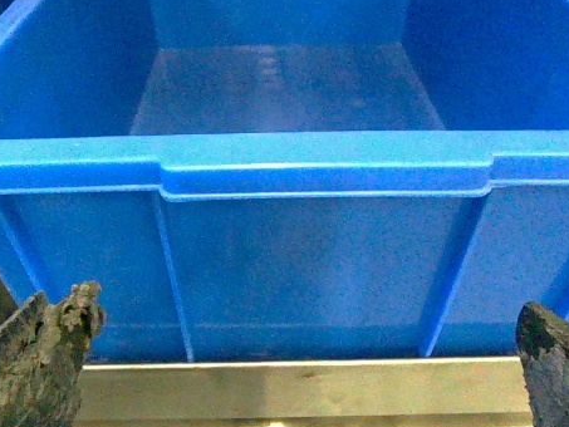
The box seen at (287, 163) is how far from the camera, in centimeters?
17.3
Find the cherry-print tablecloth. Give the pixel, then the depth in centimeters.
Can't see any cherry-print tablecloth.
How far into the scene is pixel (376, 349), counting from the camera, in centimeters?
28.6
